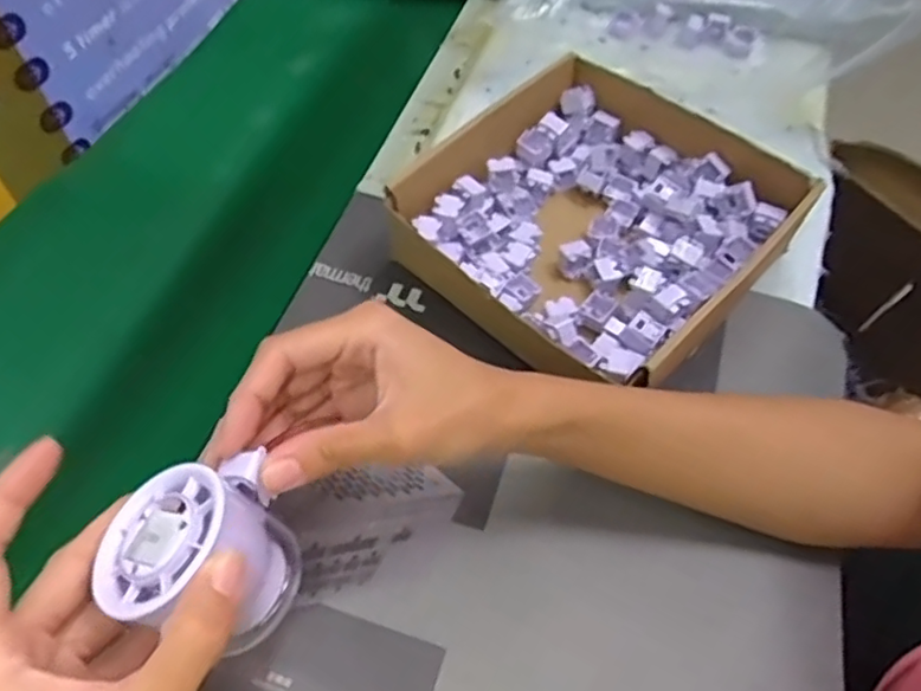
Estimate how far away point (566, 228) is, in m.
0.450
